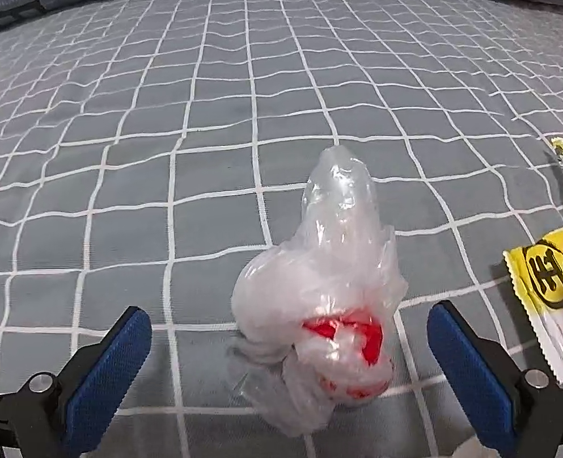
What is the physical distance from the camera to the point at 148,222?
17.6cm

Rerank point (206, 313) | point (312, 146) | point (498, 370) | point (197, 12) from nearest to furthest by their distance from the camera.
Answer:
point (498, 370), point (206, 313), point (312, 146), point (197, 12)

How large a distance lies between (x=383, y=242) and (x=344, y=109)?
0.487ft

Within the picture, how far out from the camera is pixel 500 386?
64 millimetres

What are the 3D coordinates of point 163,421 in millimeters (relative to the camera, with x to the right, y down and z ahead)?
(-48, 79, 121)

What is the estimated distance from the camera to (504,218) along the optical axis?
0.572 feet

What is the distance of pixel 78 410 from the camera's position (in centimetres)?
6.3

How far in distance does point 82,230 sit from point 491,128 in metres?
0.29

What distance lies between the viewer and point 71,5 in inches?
18.53

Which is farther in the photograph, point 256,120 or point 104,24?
point 104,24

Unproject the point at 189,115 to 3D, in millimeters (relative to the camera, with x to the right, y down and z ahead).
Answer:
(-67, -81, 236)

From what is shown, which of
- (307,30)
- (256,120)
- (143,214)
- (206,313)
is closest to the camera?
(206,313)

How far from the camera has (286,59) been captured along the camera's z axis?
0.968 feet

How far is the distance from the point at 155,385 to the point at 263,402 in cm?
4.6

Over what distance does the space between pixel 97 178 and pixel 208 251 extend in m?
0.09

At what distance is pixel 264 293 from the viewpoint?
10.6 cm

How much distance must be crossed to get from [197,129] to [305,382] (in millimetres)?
179

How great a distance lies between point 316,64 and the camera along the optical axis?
0.29 meters

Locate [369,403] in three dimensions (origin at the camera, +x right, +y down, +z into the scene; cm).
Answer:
(3.5, 7.0, 12.4)

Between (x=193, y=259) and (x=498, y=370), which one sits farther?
(x=193, y=259)

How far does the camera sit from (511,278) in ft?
0.51

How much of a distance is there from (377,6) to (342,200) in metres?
0.45
